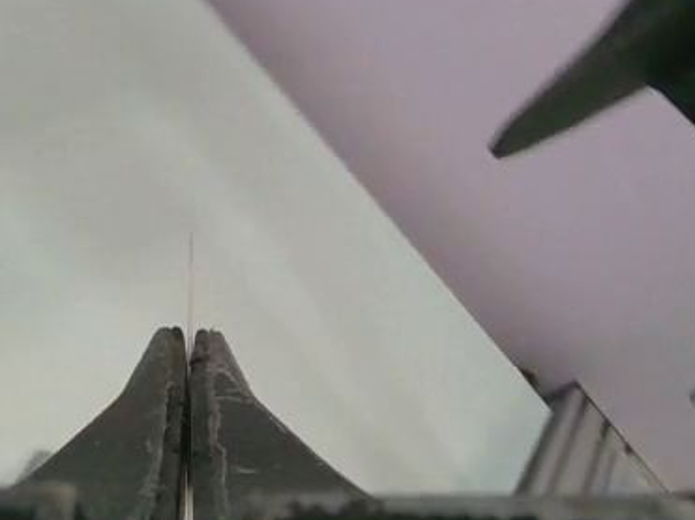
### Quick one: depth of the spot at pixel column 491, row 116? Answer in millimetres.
775 mm

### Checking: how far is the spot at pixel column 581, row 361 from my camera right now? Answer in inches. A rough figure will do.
32 in

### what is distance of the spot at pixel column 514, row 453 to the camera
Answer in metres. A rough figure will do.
0.68 m

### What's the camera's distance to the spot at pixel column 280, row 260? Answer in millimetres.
611 mm

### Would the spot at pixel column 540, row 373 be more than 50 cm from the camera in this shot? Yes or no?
yes

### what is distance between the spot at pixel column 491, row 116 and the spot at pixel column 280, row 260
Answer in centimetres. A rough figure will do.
28 cm

